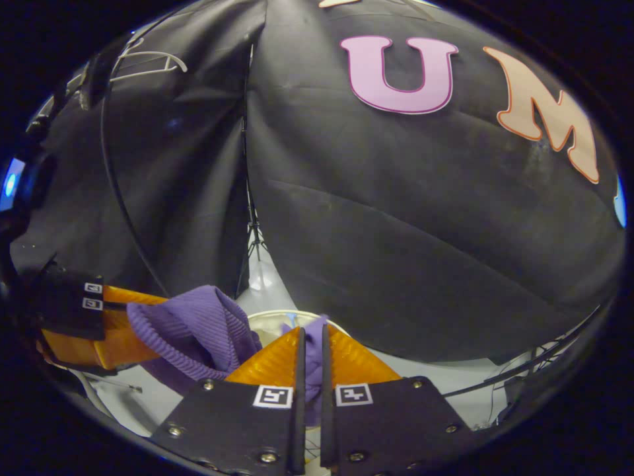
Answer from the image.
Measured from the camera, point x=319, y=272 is 79.9 centimetres away.
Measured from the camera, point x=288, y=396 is 6.0 centimetres away.
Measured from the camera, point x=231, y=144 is 63.5 centimetres away.
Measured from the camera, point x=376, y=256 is 62.4 centimetres away.
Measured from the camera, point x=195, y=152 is 53.8 centimetres away.
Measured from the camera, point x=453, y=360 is 63.6 centimetres away.
